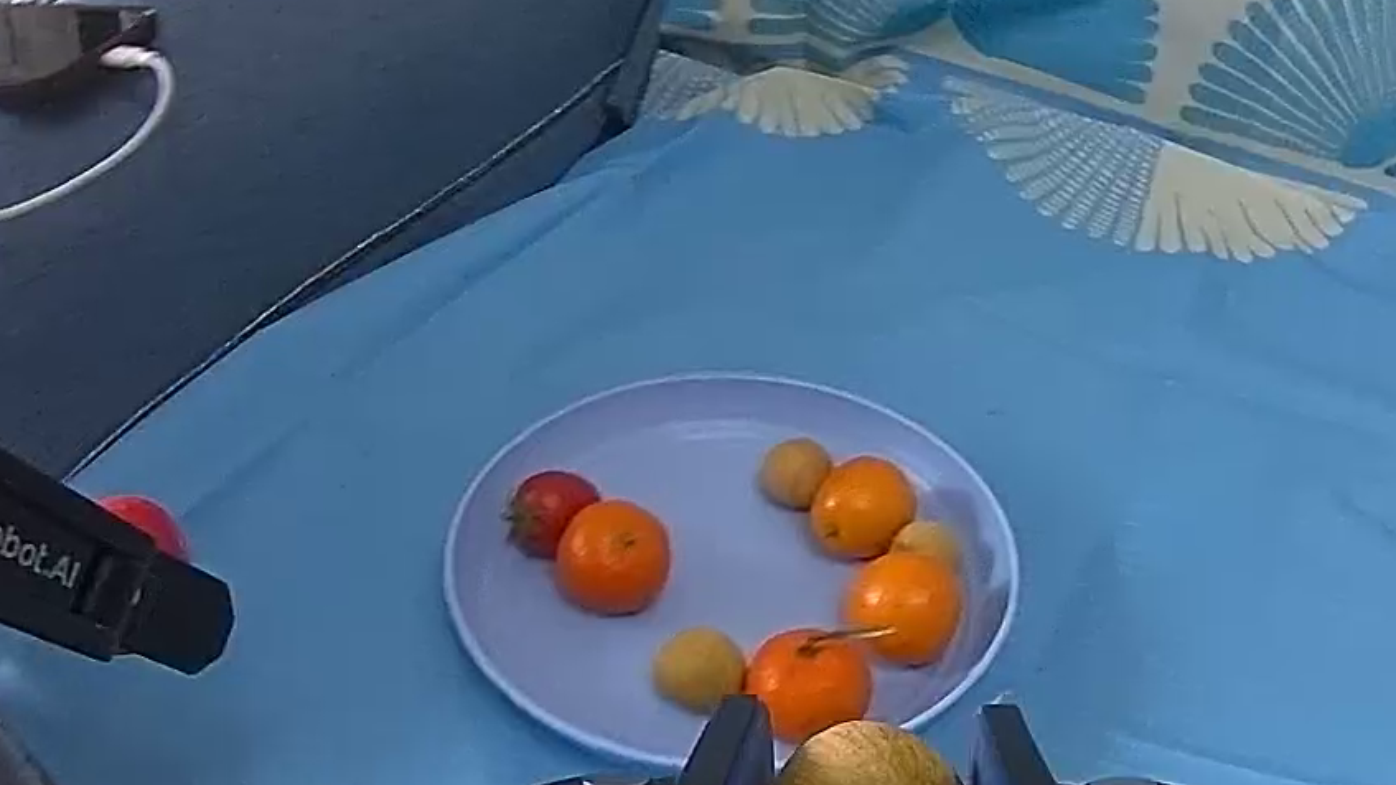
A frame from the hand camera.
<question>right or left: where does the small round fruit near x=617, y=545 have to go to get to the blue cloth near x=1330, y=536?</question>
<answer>right</answer>
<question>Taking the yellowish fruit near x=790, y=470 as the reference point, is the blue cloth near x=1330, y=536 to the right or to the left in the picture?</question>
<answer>right</answer>
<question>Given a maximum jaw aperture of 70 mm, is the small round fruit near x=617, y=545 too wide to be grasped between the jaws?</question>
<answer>nope</answer>
